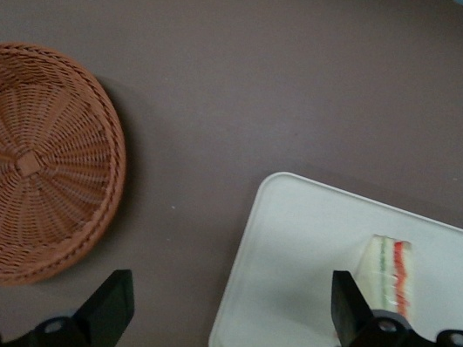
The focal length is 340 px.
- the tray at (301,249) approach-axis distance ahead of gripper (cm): 26.0
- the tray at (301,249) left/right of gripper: right
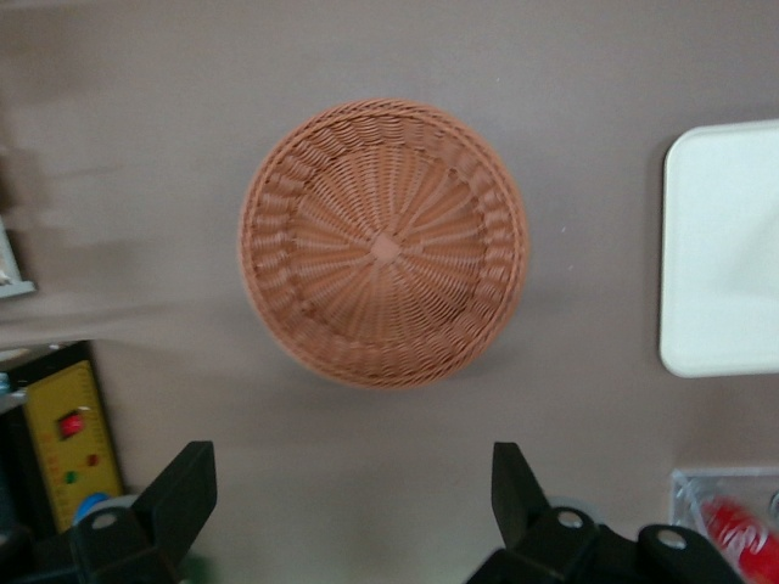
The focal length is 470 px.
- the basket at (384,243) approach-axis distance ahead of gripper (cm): 36.7
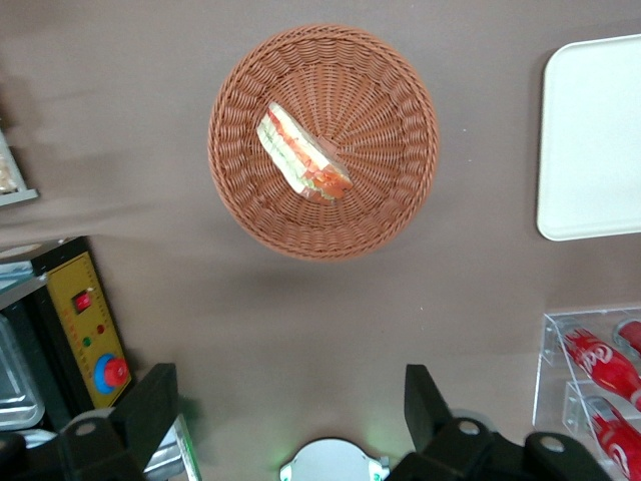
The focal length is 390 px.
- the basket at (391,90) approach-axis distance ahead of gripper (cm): 37.6
